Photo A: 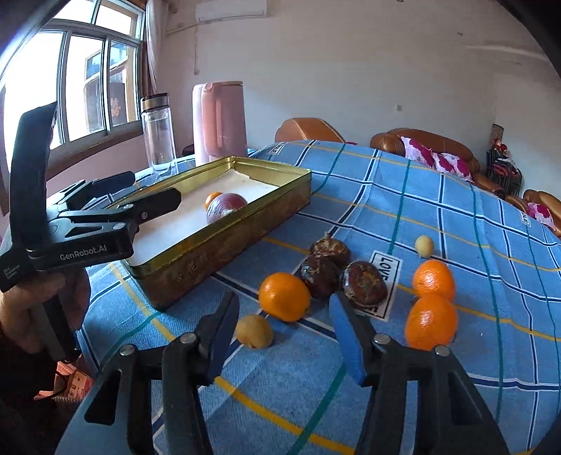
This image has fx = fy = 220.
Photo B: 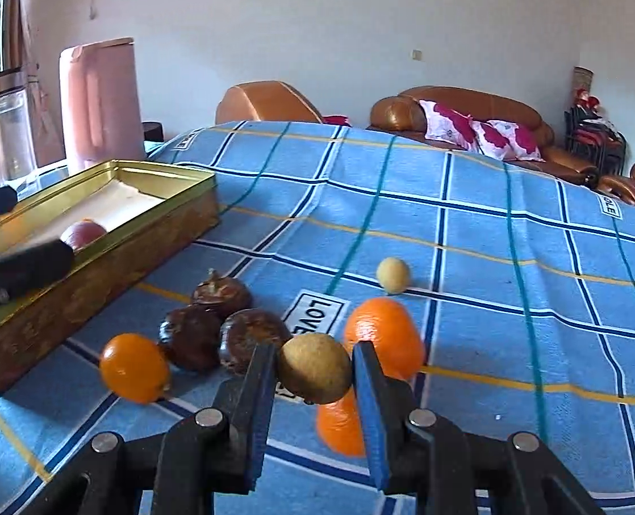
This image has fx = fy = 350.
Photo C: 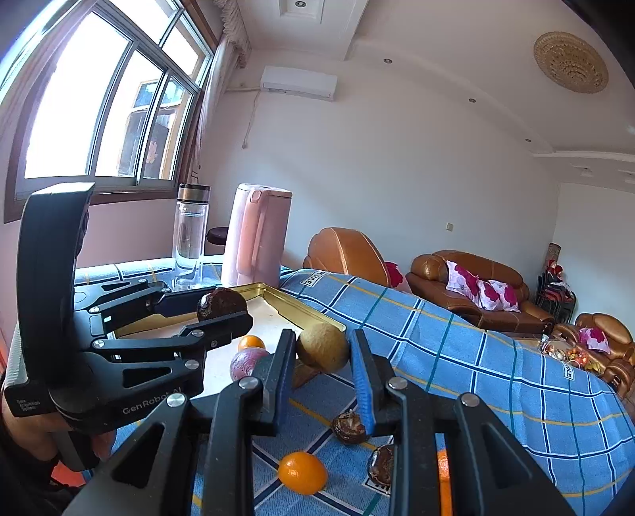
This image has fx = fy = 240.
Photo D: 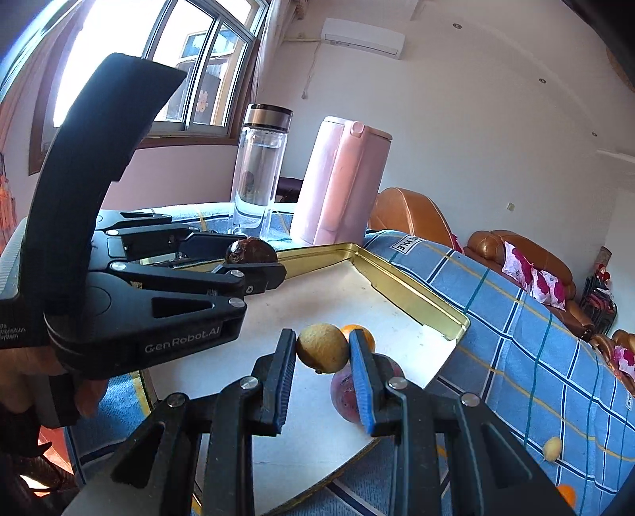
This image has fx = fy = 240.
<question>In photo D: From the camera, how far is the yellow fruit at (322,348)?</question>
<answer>about 10.9 cm</answer>
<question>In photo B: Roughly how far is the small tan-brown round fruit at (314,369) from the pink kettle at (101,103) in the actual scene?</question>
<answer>about 47.8 cm</answer>
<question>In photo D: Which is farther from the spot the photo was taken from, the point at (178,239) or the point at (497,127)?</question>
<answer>the point at (497,127)</answer>
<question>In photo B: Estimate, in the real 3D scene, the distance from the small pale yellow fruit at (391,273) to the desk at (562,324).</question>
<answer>about 14.6 cm</answer>
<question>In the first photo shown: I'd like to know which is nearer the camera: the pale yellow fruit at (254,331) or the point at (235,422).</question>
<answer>the point at (235,422)</answer>
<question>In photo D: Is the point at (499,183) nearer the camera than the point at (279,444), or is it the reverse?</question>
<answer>the point at (279,444)</answer>
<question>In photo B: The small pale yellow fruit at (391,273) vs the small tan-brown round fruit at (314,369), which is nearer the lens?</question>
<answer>the small tan-brown round fruit</answer>
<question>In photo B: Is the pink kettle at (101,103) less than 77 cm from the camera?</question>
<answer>yep</answer>
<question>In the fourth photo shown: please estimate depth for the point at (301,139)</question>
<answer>about 215.7 cm</answer>
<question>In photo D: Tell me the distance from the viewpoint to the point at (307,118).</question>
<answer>about 205.1 cm</answer>
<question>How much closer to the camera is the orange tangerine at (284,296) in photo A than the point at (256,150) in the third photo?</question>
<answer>210.6 cm</answer>
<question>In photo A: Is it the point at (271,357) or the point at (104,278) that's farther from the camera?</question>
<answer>the point at (104,278)</answer>
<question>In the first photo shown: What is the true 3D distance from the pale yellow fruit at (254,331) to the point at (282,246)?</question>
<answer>about 12.5 cm</answer>
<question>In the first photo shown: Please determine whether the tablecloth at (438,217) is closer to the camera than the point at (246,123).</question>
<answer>yep</answer>
